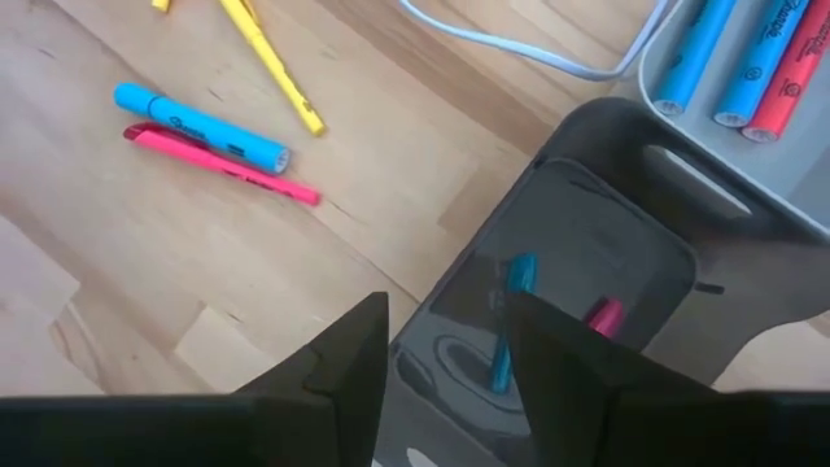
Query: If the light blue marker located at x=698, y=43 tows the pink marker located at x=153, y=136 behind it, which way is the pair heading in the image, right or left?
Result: Right
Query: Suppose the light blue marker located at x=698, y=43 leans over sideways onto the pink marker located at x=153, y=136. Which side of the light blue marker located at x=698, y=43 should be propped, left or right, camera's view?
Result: Left
